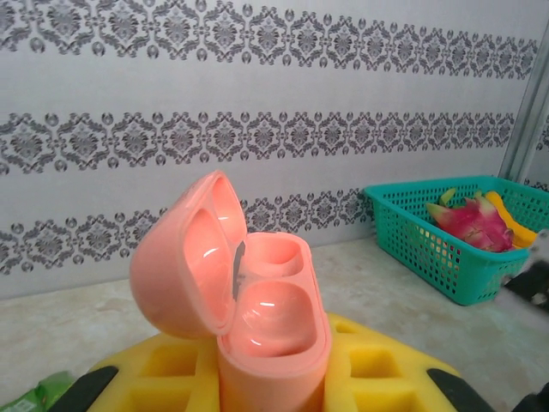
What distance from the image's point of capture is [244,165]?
19.98 inches

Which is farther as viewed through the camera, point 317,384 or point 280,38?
point 280,38

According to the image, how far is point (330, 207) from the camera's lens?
1.964 ft

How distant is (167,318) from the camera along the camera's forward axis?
0.198 feet

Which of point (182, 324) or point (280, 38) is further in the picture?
point (280, 38)

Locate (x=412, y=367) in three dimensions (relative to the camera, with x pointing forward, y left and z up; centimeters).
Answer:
(6.2, -2.6, -2.9)

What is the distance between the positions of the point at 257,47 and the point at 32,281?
0.44 m

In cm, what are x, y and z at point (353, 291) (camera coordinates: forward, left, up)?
(49.6, -12.5, -12.1)

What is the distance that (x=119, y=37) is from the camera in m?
0.39

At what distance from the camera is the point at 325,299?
0.47 metres

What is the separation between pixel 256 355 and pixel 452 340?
0.43 m

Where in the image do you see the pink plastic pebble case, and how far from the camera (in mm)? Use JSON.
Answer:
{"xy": [257, 313], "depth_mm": 73}

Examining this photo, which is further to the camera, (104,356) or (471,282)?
(471,282)

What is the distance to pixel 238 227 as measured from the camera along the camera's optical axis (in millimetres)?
100

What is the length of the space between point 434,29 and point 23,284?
723 mm

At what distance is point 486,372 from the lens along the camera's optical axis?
0.37 m

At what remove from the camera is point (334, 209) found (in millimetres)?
604

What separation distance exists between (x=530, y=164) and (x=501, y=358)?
0.50 metres
